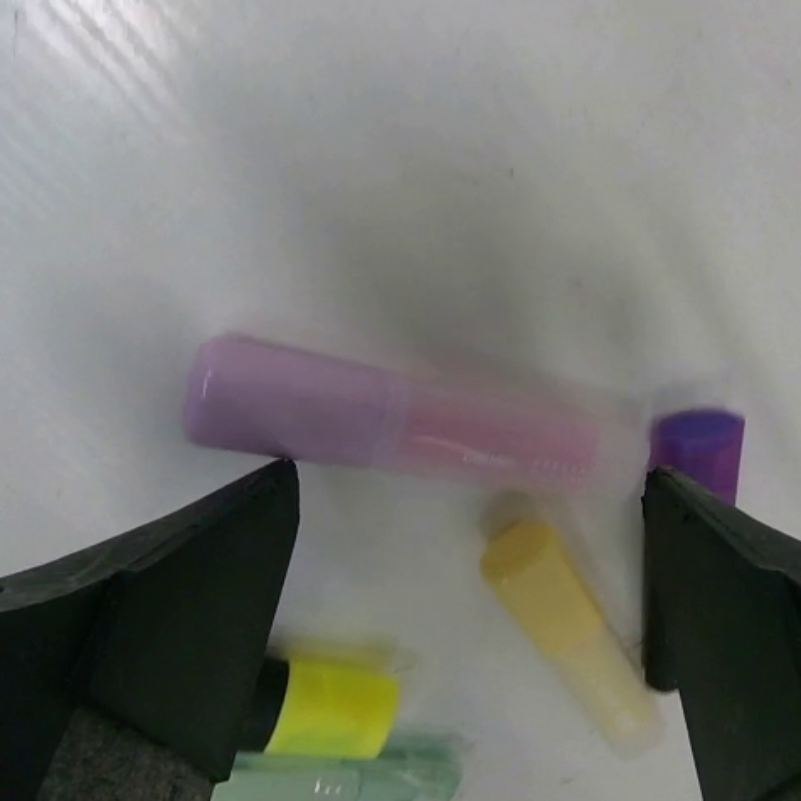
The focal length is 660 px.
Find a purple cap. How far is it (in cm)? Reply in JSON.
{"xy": [694, 453], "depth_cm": 18.4}
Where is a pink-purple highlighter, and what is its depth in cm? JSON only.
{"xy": [397, 423], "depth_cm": 15.1}
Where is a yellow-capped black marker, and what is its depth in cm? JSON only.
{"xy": [327, 705], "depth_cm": 17.5}
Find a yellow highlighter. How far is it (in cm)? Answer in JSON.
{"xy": [567, 626], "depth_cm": 19.2}
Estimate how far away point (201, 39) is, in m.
0.121
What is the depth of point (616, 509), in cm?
20.1
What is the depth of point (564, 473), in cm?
17.6
